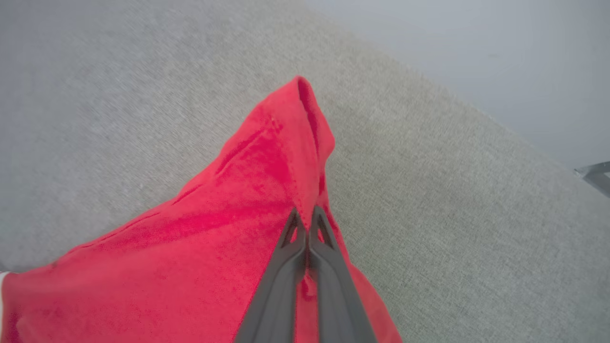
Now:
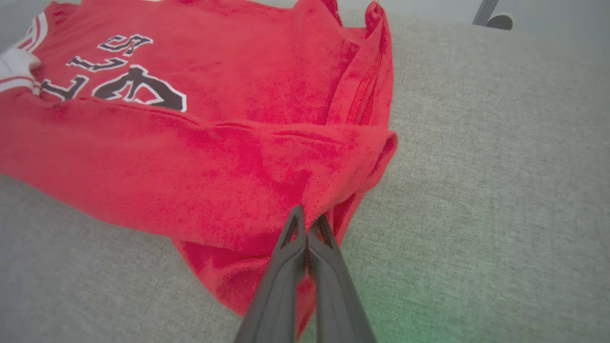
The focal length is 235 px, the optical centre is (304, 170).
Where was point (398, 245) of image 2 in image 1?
out of view
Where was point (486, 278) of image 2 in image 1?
out of view
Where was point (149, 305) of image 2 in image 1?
out of view
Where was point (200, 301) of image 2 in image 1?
out of view
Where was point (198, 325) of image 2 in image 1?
out of view
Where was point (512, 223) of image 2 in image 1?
out of view
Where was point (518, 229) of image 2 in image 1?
out of view
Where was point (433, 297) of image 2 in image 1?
out of view
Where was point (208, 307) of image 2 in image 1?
out of view
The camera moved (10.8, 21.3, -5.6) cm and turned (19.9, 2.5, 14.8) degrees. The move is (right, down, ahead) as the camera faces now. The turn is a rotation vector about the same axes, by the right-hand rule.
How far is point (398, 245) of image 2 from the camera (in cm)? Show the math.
In image 1: out of view, so can't triangulate
Estimated depth ≈ 11.3 cm
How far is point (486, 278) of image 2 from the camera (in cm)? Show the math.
In image 1: out of view, so can't triangulate
Estimated depth ≈ 10.4 cm
